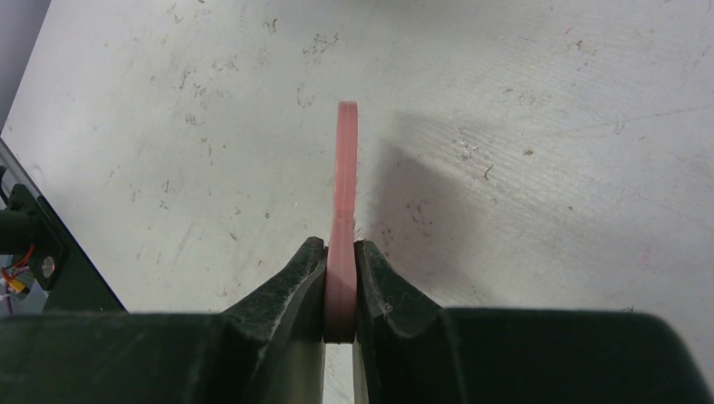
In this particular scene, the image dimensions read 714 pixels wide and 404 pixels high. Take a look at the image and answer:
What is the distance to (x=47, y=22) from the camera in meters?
0.640

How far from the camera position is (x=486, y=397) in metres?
0.029

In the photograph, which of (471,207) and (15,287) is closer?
(471,207)

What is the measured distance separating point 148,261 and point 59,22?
18.66 inches

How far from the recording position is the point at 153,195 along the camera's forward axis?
44.1 centimetres

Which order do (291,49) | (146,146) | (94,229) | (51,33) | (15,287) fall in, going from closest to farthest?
(291,49) < (146,146) < (94,229) < (15,287) < (51,33)

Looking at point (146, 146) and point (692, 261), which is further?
point (146, 146)

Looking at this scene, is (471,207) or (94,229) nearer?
(471,207)

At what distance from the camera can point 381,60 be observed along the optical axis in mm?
318

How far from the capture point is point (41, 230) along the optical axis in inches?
21.20

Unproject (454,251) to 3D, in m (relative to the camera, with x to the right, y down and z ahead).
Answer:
(0.067, 0.033, 0.272)

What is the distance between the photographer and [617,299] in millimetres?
224

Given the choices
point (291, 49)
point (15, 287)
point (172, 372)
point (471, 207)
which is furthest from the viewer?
point (15, 287)

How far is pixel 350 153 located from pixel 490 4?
0.187 m

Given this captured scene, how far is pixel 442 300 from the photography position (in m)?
0.271

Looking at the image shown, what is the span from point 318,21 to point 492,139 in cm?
19.6

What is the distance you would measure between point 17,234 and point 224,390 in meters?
0.668

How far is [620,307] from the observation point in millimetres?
223

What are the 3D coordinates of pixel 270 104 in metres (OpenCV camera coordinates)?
(-0.082, -0.092, 0.371)

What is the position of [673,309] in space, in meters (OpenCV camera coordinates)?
(0.169, 0.057, 0.212)

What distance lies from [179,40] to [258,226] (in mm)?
261

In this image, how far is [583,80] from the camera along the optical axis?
0.247m

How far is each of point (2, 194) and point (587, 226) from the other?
79.8cm
